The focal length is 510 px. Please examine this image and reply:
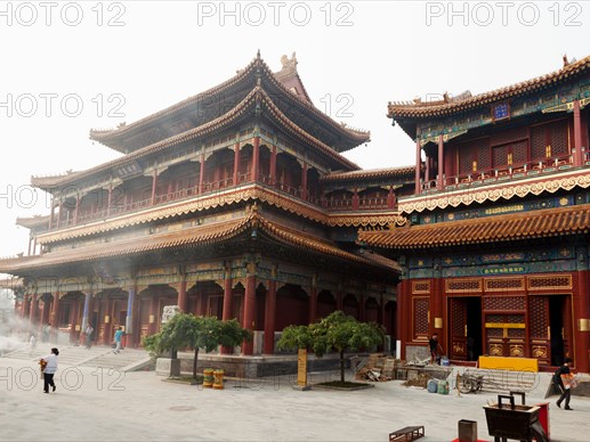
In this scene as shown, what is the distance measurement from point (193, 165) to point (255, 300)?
10.1 meters

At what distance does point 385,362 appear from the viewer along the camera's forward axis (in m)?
19.5

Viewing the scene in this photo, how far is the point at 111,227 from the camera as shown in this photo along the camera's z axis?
2991 cm

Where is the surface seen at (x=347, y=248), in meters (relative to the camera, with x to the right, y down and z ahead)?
(2.86, 1.52, 27.62)

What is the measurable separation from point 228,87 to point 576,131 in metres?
15.6

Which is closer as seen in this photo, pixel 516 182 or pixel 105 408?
pixel 105 408

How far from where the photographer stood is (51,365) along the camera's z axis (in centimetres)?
1477

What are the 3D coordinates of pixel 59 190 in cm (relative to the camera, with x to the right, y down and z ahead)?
(-1681, -217, 3693)

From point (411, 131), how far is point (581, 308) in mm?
10266

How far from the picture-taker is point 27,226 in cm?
4848

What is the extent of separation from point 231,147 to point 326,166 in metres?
6.15

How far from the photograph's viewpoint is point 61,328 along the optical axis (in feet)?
105

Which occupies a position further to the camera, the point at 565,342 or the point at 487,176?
the point at 487,176

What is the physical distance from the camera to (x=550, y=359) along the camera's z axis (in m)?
16.6

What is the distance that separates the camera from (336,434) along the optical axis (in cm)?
958

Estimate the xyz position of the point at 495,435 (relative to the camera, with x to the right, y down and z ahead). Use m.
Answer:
(3.07, 3.28, 7.69)

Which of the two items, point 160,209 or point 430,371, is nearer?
point 430,371

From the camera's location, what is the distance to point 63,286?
31.3 m

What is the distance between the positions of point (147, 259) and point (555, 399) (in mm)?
18125

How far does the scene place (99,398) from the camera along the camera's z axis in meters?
13.7

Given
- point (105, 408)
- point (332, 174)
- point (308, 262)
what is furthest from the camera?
point (332, 174)

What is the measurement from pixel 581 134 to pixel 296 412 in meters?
13.7

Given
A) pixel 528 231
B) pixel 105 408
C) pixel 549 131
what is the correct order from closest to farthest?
pixel 105 408 < pixel 528 231 < pixel 549 131
